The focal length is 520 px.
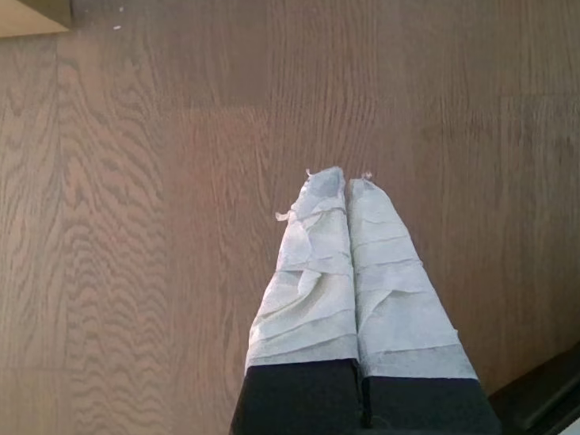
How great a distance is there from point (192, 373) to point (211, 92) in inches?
13.65

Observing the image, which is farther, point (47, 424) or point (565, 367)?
point (47, 424)

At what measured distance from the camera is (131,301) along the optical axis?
2.104ft

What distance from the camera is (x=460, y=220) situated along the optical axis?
59.8 cm

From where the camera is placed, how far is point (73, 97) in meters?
0.628

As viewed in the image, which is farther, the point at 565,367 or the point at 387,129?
the point at 387,129

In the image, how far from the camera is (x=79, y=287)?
0.647 metres

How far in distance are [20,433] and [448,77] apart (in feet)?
2.322

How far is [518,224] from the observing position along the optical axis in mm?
592

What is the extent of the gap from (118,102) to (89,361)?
1.079ft

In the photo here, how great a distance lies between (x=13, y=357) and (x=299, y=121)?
1.575 feet

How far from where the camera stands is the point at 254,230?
0.620m

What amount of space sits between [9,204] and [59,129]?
0.383 ft

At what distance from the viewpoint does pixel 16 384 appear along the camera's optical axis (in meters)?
0.672

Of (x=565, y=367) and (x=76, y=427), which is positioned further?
(x=76, y=427)

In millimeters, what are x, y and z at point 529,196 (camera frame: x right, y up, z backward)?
(277, 24, -589)

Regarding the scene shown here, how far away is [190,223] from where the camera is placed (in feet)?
2.051

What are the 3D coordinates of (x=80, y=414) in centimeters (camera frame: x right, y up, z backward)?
(-27.1, -25.6, -66.5)

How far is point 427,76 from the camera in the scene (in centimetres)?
59.1

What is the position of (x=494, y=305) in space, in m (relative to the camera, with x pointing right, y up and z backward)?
(0.241, -0.103, -0.601)

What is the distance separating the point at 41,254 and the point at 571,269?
643mm
